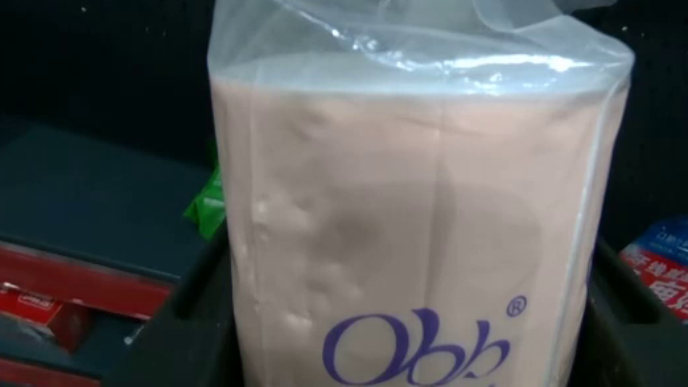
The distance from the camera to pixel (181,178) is 46.4 cm.
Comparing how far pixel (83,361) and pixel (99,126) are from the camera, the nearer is pixel (99,126).
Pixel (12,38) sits 43.5 cm from the camera.
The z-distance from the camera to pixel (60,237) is 39.1 cm.
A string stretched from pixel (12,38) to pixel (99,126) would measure 10.5 cm.
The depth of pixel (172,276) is 38.7 cm.
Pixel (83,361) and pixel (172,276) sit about 46.5 cm from each other.
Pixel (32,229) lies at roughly 39.1 cm from the camera.
